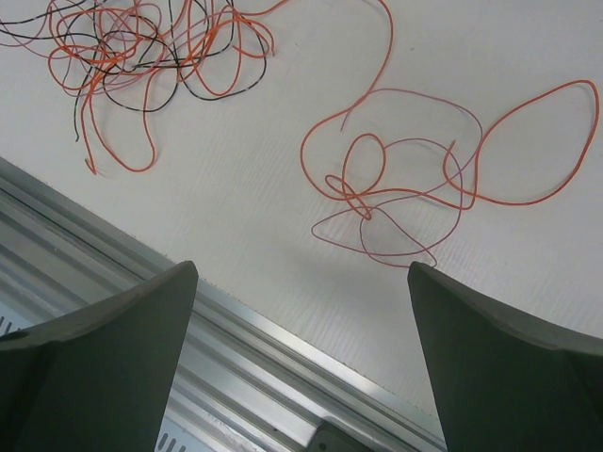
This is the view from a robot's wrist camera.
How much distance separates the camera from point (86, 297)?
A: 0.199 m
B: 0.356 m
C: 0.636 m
B
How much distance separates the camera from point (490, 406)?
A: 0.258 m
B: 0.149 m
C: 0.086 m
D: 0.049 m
C
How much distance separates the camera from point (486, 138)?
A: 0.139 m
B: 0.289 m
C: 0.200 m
B
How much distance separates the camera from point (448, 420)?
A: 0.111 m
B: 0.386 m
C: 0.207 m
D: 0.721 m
A
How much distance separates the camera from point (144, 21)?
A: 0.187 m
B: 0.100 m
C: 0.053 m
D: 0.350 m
D
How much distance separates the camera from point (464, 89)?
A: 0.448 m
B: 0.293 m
B
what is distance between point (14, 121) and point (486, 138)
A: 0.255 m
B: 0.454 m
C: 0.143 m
B
